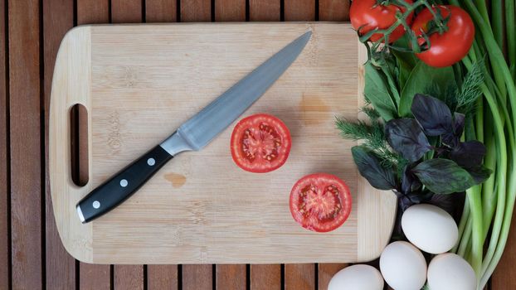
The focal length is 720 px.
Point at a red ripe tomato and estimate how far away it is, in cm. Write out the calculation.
Pixel: (320, 202)
Endpoints: (290, 199), (350, 205)
Size in the image = sqrt((350 - 290)**2 + (205 - 199)**2) = 60 px
Physical size ~ 6.0 cm
Depth = focal length * physical size / size in the image = 720 * 6.0 / 60 = 72.0 cm
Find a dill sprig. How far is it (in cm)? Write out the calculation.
Pixel: (369, 136)
Endpoints: (337, 118), (398, 161)
Size in the image = sqrt((398 - 337)**2 + (161 - 118)**2) = 75 px
Physical size ~ 7.6 cm
Depth = focal length * physical size / size in the image = 720 * 7.6 / 75 = 73.0 cm
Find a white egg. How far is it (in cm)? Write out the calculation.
Pixel: (430, 228)
Endpoints: (403, 213), (455, 242)
Size in the image = sqrt((455 - 403)**2 + (242 - 213)**2) = 60 px
Physical size ~ 5.7 cm
Depth = focal length * physical size / size in the image = 720 * 5.7 / 60 = 68.4 cm
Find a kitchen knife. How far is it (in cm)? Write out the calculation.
Pixel: (192, 132)
Endpoints: (79, 217), (311, 33)
Size in the image = sqrt((311 - 79)**2 + (217 - 33)**2) = 296 px
Physical size ~ 30.1 cm
Depth = focal length * physical size / size in the image = 720 * 30.1 / 296 = 73.2 cm
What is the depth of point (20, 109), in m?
0.760
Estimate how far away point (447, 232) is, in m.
0.684
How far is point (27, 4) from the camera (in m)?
0.759
